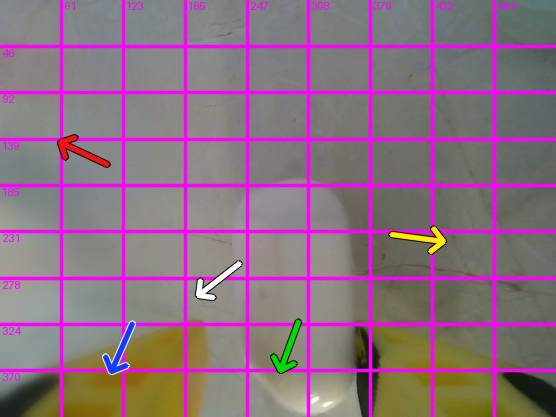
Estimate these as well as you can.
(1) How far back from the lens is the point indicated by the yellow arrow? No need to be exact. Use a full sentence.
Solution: The point indicated by the yellow arrow sits 88 millimeters from the camera.
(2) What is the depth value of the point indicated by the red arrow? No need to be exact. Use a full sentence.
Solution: In this image, the depth of the point indicated by the red arrow is roughly 219 millimeters.
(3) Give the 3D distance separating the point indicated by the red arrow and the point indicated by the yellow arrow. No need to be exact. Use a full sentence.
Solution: The segment joining the point indicated by the red arrow and the point indicated by the yellow arrow has a length of 230 millimeters.
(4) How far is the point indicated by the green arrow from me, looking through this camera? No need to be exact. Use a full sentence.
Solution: The point indicated by the green arrow lies at roughly 85 millimeters from the camera.
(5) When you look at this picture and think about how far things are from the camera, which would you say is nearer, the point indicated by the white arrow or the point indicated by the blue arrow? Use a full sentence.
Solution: Of the point indicated by the white arrow and the point indicated by the blue arrow, the one in front from the camera's view is the point indicated by the blue arrow.
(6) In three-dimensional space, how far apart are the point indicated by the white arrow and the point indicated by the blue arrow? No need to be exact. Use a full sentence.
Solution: The point indicated by the white arrow and the point indicated by the blue arrow are 74 millimeters apart.
